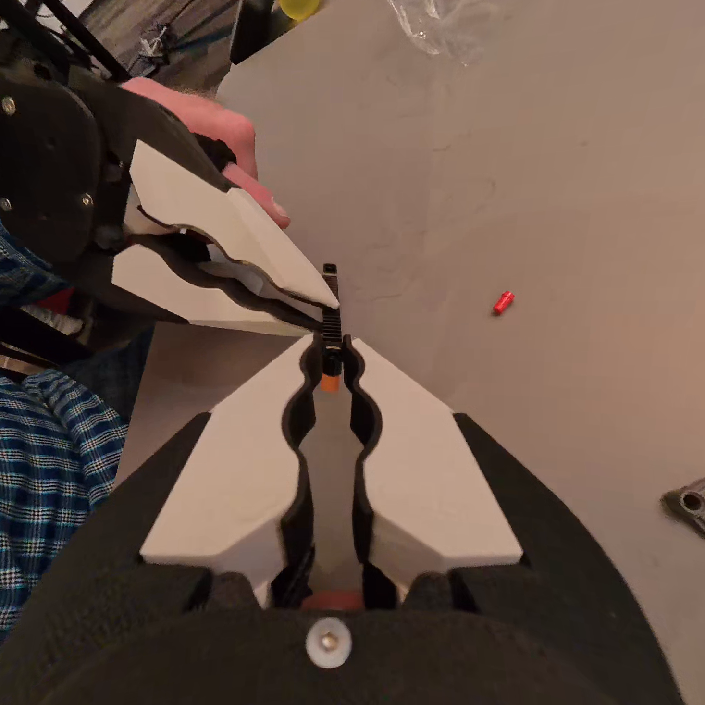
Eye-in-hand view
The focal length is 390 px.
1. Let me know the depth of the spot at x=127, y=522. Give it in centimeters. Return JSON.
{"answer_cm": 6}
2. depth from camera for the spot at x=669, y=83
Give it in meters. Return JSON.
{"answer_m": 0.20}
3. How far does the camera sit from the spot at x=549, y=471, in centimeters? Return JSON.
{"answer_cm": 15}
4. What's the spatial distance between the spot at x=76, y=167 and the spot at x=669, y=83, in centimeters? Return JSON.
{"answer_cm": 27}
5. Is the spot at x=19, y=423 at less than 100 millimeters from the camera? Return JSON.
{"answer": false}
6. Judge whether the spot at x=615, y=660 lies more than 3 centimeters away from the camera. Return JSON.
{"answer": true}
